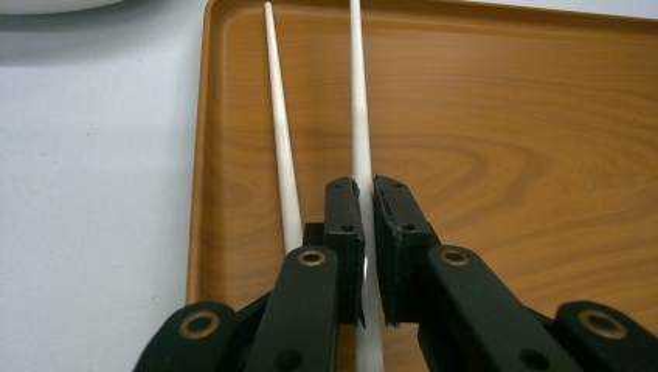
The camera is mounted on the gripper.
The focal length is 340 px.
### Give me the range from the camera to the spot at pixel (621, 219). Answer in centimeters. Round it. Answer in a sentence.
From the viewpoint of this photo, the spot at pixel (621, 219) is 15 cm away.

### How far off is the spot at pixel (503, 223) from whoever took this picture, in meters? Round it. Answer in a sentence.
The spot at pixel (503, 223) appears at a camera distance of 0.13 m.

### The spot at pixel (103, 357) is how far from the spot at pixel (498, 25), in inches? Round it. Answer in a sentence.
The actual distance between the spot at pixel (498, 25) and the spot at pixel (103, 357) is close to 11 in.

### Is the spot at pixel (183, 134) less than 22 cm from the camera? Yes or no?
yes

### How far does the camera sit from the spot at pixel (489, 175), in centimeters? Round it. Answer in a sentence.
In this image, the depth of the spot at pixel (489, 175) is roughly 15 cm.

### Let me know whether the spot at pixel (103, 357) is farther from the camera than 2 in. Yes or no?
yes

